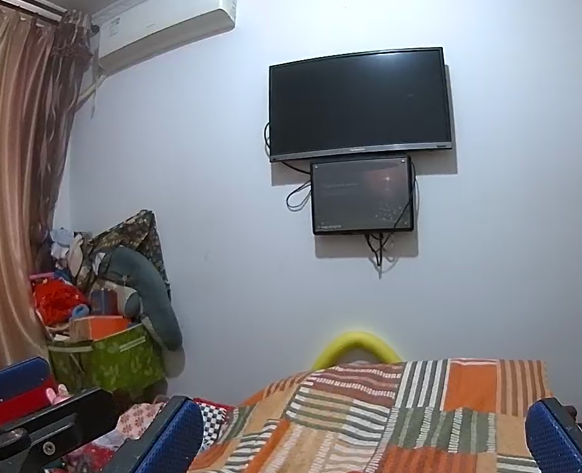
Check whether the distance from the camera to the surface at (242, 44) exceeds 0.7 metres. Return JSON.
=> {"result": true}
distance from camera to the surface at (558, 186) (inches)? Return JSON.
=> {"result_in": 49.8}
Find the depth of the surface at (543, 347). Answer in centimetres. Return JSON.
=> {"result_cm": 128.3}
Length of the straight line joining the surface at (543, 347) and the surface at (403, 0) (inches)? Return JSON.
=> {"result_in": 64.4}
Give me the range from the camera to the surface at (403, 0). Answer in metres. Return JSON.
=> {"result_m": 1.465}
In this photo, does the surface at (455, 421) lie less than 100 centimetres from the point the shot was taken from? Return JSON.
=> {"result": true}
